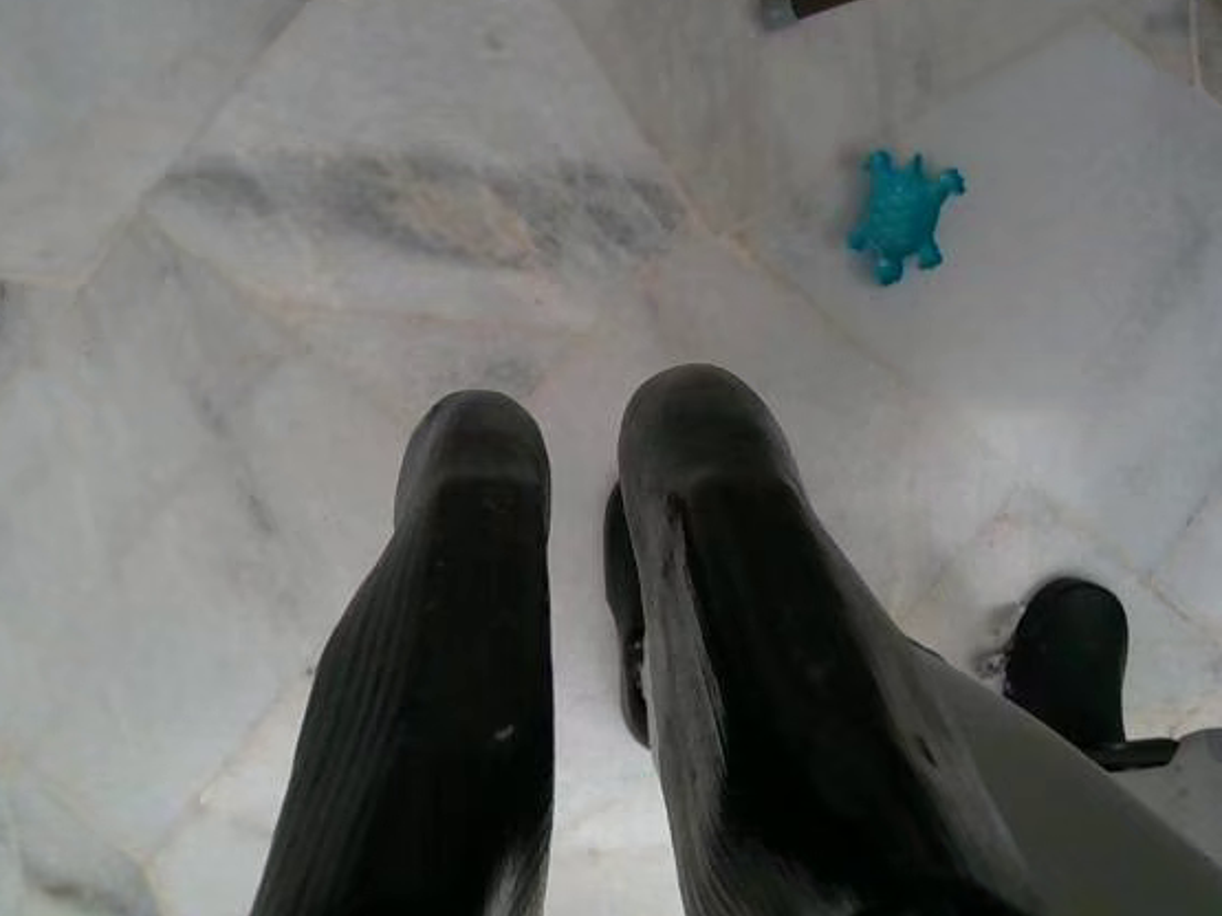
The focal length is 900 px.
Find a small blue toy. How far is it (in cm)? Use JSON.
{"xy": [897, 225], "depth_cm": 62.1}
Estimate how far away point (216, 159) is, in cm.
66.6
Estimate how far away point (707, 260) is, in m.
0.642
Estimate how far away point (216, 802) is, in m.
0.657
